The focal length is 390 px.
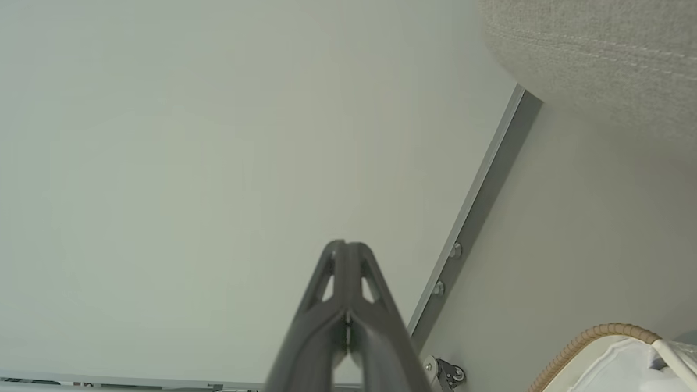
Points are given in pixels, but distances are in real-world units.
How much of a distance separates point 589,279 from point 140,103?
0.716 metres

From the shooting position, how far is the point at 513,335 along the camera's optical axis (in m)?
0.669

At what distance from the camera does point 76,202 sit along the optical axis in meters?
0.617

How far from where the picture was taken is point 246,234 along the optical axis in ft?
2.311

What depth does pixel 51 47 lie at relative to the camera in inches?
20.53

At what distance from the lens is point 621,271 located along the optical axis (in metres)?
0.510

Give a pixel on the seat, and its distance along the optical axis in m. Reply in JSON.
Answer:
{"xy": [677, 34], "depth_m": 0.168}

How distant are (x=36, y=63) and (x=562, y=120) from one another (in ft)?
2.691

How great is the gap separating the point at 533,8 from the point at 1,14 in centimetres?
64.5

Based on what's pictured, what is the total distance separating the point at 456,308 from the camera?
0.845 m

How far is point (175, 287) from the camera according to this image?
0.726 metres

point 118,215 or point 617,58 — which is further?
point 118,215

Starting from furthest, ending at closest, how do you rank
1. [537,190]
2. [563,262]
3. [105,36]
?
[537,190], [563,262], [105,36]

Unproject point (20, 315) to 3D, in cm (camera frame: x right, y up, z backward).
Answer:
(-63.5, -23.1, -68.7)

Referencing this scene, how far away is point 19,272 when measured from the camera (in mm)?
649

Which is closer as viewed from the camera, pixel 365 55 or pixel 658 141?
pixel 658 141

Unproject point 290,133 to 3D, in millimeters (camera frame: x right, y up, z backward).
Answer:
(-96, 104, -640)

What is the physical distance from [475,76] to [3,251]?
0.868 metres
